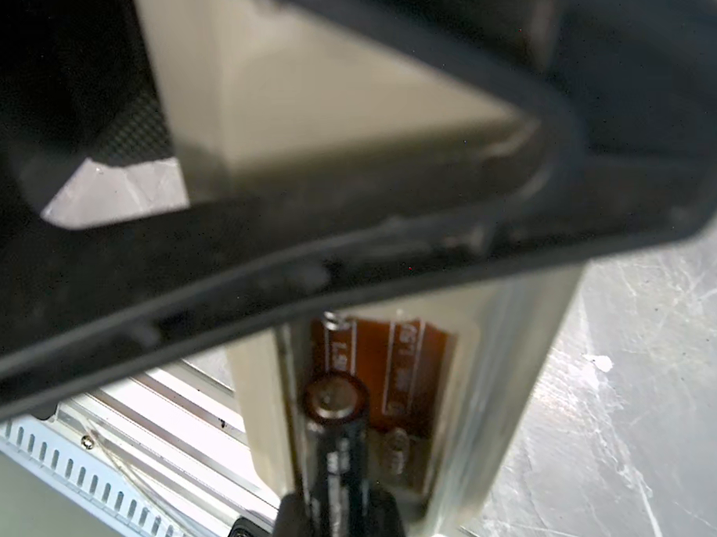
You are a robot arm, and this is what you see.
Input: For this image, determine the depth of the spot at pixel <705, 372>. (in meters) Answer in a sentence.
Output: Seen from the camera, the spot at pixel <705, 372> lies at a depth of 0.255 meters.
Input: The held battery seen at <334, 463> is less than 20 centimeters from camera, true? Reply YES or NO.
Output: YES
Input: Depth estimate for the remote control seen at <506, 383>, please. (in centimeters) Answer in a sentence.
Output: From the viewpoint of this photo, the remote control seen at <506, 383> is 7.2 centimeters away.
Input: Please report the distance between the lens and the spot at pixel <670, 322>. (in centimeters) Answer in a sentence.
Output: The distance from the camera to the spot at pixel <670, 322> is 25.3 centimeters.
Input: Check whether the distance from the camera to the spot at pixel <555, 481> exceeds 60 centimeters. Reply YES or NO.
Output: NO
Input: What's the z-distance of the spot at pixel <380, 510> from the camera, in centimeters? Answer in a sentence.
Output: The spot at pixel <380, 510> sits 9.0 centimeters from the camera.
